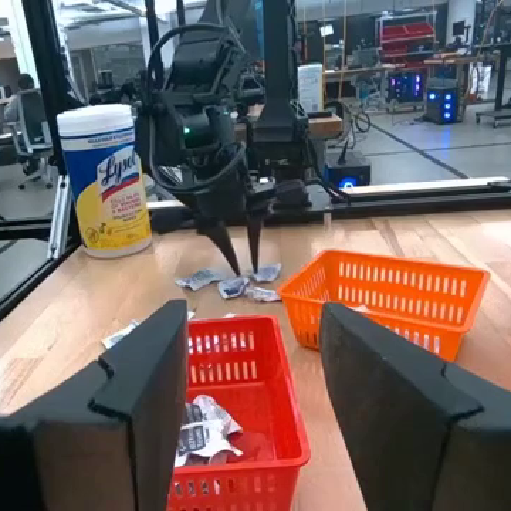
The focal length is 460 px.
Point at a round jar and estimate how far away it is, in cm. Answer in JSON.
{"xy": [102, 176], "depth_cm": 69.1}
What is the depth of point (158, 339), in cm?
8.4
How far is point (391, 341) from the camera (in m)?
0.081
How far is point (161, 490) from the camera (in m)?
0.081
